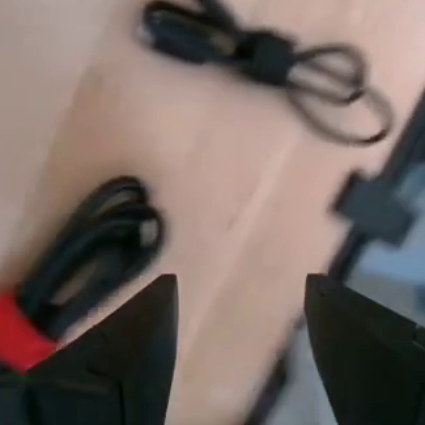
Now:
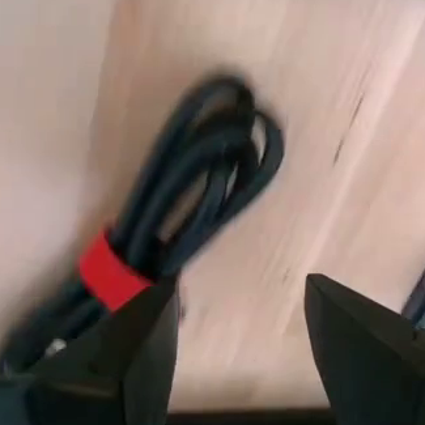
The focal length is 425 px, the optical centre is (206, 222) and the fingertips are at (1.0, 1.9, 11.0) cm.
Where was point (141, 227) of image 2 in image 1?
[42, 288]
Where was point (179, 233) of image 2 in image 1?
[74, 296]
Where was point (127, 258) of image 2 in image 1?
[27, 312]
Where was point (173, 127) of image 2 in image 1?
[86, 210]
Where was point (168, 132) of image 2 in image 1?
[81, 213]
